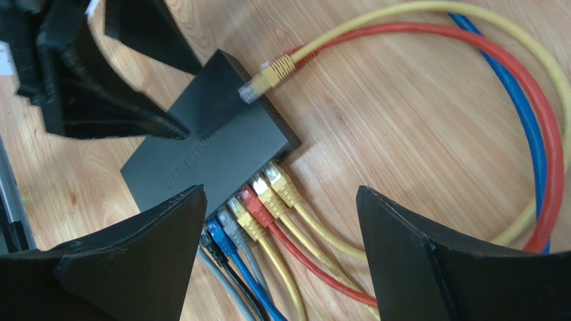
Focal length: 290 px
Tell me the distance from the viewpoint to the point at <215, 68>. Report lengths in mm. 231 mm.
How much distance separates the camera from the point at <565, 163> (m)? 0.154 m.
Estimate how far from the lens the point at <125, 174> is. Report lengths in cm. 27.9 cm.
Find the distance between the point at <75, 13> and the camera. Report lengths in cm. 13.3 cm.
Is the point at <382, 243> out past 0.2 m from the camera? No.
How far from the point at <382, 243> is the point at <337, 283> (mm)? 109 mm.
